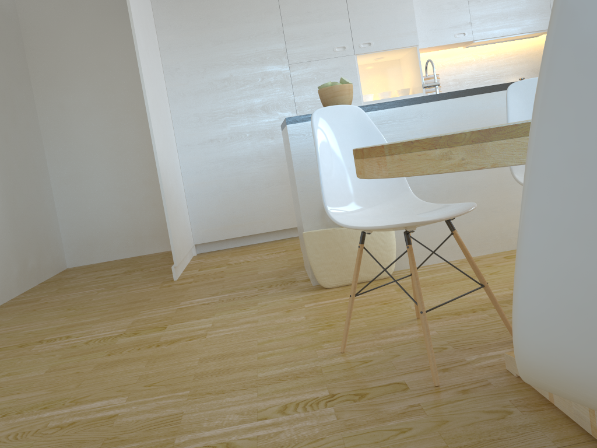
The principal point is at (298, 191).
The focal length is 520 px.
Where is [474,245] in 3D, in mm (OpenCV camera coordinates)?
(1008, 312, 2959)

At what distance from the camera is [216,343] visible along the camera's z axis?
2202mm

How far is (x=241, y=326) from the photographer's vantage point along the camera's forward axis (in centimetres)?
238

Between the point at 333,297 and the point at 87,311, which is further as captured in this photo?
the point at 87,311

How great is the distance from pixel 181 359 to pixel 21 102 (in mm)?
3672

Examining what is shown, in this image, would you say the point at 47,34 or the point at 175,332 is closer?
the point at 175,332

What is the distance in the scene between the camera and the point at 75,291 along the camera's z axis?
3.85 metres

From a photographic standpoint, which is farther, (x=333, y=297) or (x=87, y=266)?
(x=87, y=266)

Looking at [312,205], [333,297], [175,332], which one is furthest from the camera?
[312,205]

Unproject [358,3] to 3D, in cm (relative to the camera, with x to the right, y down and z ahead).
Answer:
(54, -168, 462)

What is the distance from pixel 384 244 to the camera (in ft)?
9.12

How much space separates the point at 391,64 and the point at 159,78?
7.71ft

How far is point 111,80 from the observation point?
5.07 meters

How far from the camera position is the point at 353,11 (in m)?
4.62

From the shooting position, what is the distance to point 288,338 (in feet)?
6.94

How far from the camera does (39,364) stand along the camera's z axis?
230cm

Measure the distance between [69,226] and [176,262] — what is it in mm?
2026

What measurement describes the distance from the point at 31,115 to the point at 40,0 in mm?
1132

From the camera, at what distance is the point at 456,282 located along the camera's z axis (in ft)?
8.26

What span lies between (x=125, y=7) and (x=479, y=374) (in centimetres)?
477

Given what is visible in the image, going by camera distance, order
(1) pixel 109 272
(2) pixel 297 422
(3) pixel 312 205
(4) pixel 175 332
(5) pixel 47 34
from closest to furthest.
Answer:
(2) pixel 297 422
(4) pixel 175 332
(3) pixel 312 205
(1) pixel 109 272
(5) pixel 47 34

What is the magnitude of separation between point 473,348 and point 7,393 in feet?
5.80

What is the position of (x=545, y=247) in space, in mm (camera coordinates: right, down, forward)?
(189, 43, 396)
